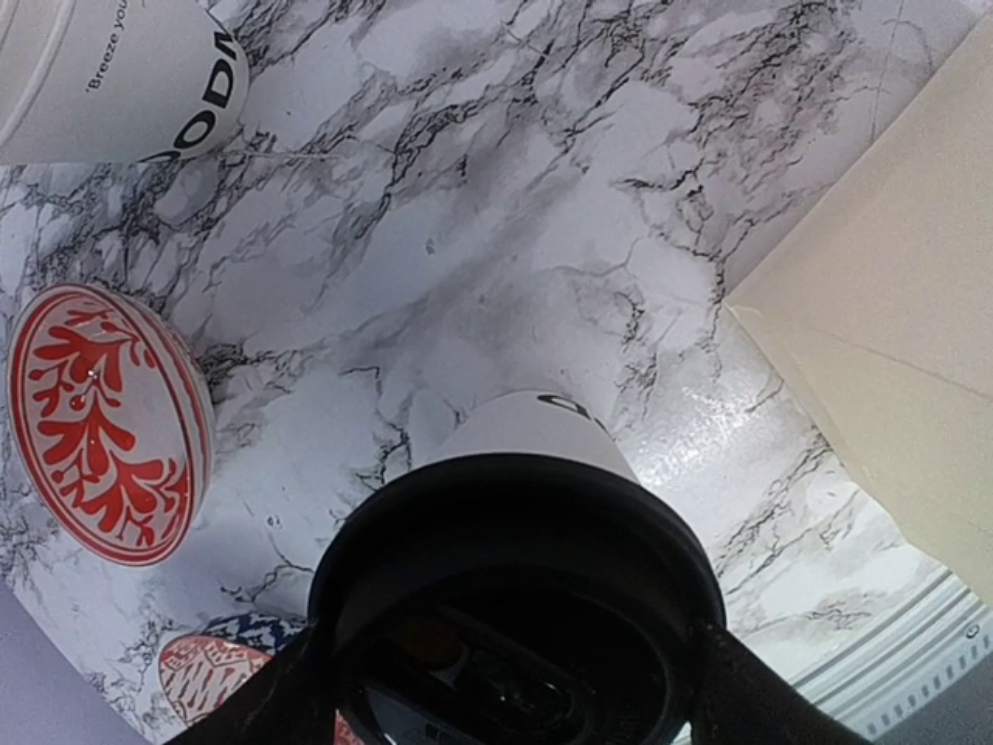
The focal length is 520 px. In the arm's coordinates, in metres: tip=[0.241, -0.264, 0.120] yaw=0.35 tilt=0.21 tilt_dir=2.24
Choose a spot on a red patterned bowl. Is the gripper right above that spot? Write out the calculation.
Red patterned bowl: pixel (112, 415)
Going straight down, the gripper lands at: (511, 655)
Gap right in the picture ~ -0.193 m
Gap up in the picture ~ 0.017 m
Picture right, in the arm's axes = (cos(yaw), sin(yaw)) = (cos(0.35), sin(0.35)) = (0.939, 0.343)
Picture up, in the arm's axes = (-sin(yaw), cos(yaw)) = (-0.343, 0.939)
Move = gap right * picture right + gap up * picture up = -0.193 * (0.939, 0.343) + 0.017 * (-0.343, 0.939) = (-0.187, -0.050) m
Goal = tip + move = (0.241, -0.264) + (-0.187, -0.050) = (0.054, -0.314) m
Distance to move = sqrt((-0.187)**2 + (-0.050)**2) = 0.194 m
Lined up (within 0.02 m)? 0.194 >= 0.02, so no
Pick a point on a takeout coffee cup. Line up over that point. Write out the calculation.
Takeout coffee cup: pixel (121, 81)
Going straight down, the gripper lands at: (511, 655)
Gap right in the picture ~ -0.112 m
Gap up in the picture ~ 0.136 m
Picture right, in the arm's axes = (cos(yaw), sin(yaw)) = (cos(0.35), sin(0.35)) = (0.939, 0.343)
Picture up, in the arm's axes = (-sin(yaw), cos(yaw)) = (-0.343, 0.939)
Move = gap right * picture right + gap up * picture up = -0.112 * (0.939, 0.343) + 0.136 * (-0.343, 0.939) = (-0.152, 0.089) m
Goal = tip + move = (0.241, -0.264) + (-0.152, 0.089) = (0.089, -0.175) m
Distance to move = sqrt((-0.152)**2 + 0.089**2) = 0.176 m
Lined up before the move (within 0.02 m)? 0.176 >= 0.02, so no
